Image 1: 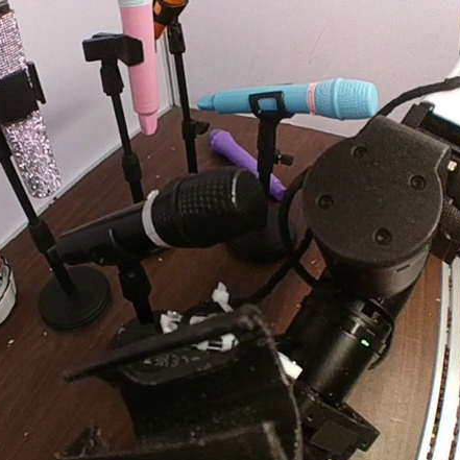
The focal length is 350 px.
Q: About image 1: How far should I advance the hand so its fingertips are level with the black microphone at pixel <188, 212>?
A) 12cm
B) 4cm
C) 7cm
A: A
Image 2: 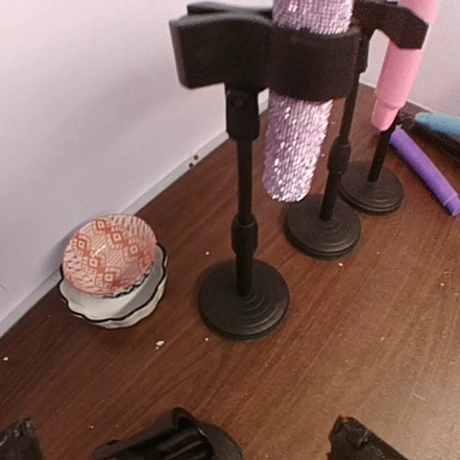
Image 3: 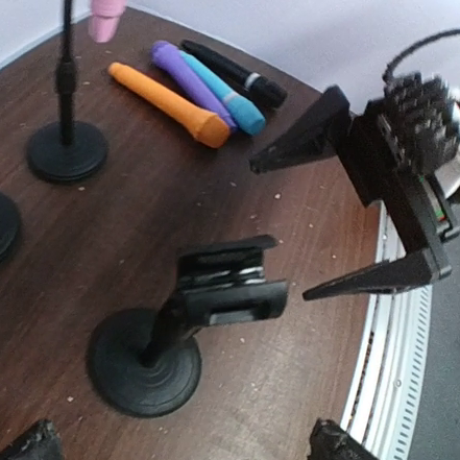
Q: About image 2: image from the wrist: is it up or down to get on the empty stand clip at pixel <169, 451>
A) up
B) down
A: B
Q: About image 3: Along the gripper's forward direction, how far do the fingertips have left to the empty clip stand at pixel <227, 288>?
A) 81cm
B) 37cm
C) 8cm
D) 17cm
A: C
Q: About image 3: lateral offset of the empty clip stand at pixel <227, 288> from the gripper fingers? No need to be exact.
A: right: 2cm
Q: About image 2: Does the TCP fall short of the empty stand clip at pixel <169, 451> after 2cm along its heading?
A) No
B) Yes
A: B
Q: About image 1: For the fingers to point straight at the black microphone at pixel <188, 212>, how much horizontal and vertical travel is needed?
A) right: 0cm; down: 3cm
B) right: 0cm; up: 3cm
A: B
